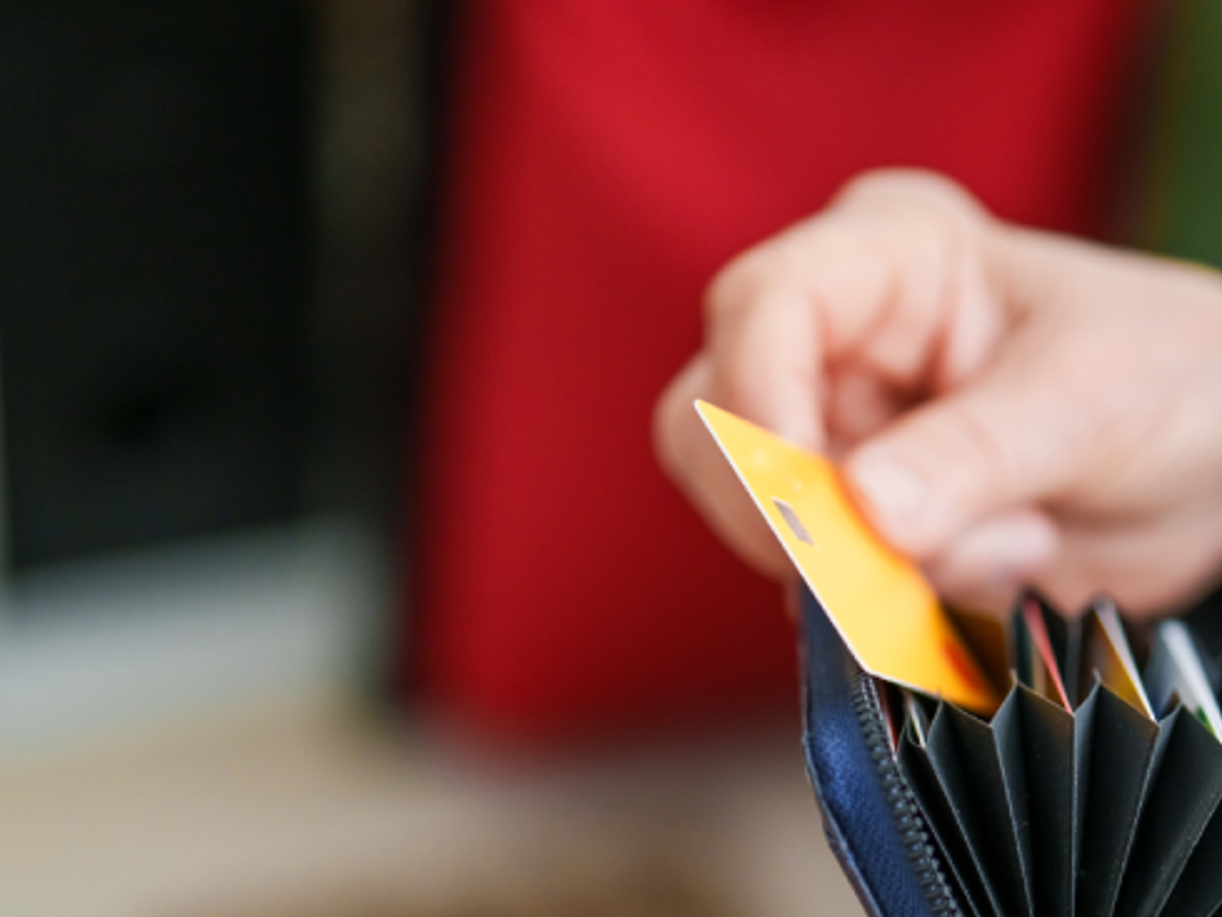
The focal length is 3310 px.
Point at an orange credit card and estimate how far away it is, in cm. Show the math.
Pixel: (850, 563)
Edge pixels: (710, 403), (985, 713)
Apparent size = √((985 − 710)² + (713 − 403)²) = 414 px
True size ≈ 6.7 cm
Distance from the camera = focal length × true size ÷ apparent size = 3310 × 6.7 ÷ 414 = 53.6 cm
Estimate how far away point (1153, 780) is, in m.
0.49
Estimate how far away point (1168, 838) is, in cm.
48.5
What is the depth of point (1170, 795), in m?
0.49
